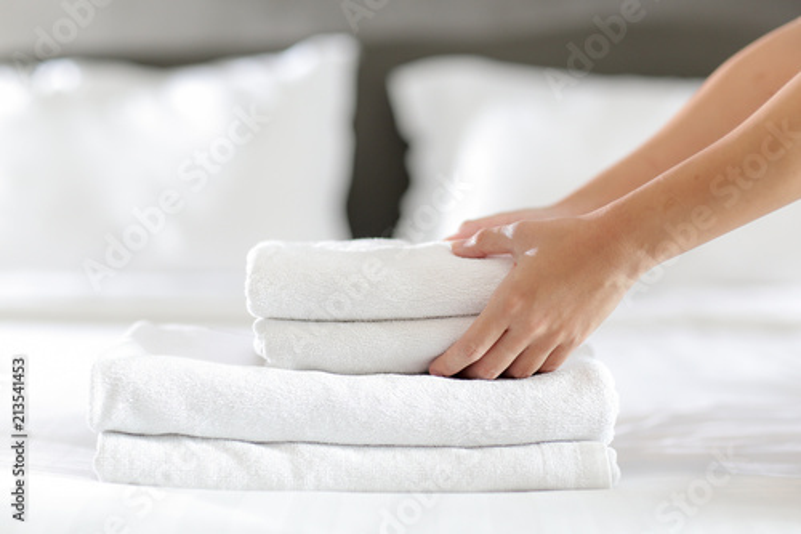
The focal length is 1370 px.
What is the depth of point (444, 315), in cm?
93.0
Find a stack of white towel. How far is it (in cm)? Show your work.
Location: (345, 385)
Edges: (95, 380), (614, 390)
Size in the image = √((614 - 95)² + (390 - 380)²) = 519 px
True size ≈ 34.0 cm
Depth = focal length · true size / size in the image = 1370 · 34.0 / 519 = 89.7 cm
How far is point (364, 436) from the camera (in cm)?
89.5
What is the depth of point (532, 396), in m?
0.902
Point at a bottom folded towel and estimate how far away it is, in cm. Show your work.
Location: (350, 465)
Edges: (95, 461), (619, 475)
Size in the image = √((619 - 95)² + (475 - 461)²) = 524 px
True size ≈ 34.1 cm
Depth = focal length · true size / size in the image = 1370 · 34.1 / 524 = 89.2 cm
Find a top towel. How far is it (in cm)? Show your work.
Location: (367, 281)
Edges: (249, 281), (502, 278)
Size in the image = √((502 - 249)² + (281 - 278)²) = 253 px
True size ≈ 17.0 cm
Depth = focal length · true size / size in the image = 1370 · 17.0 / 253 = 92.1 cm
